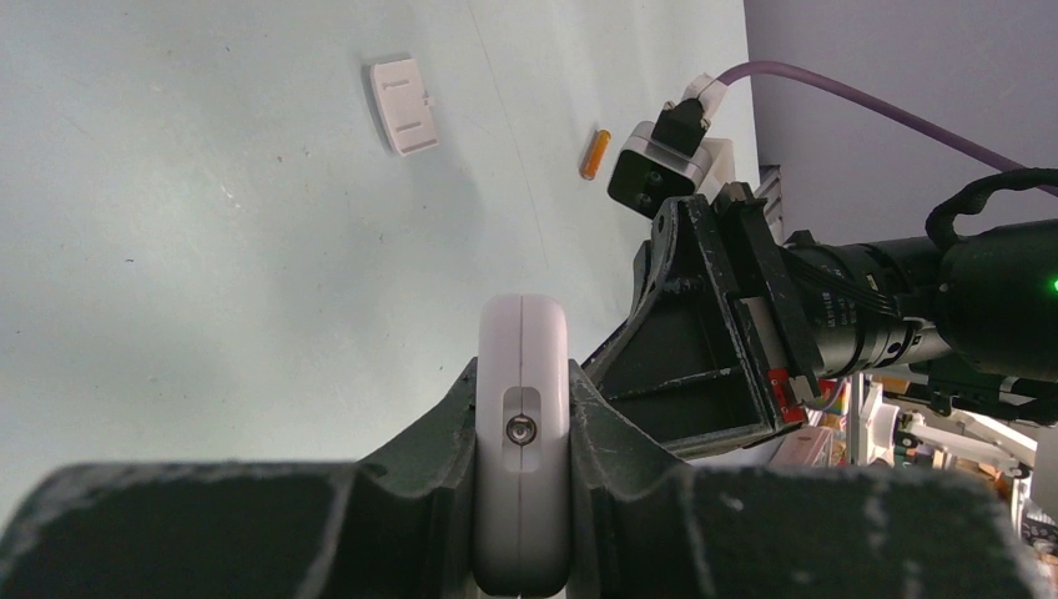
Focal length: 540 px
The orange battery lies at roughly 431 mm from the camera.
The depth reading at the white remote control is 91 mm.
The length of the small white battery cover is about 49 mm.
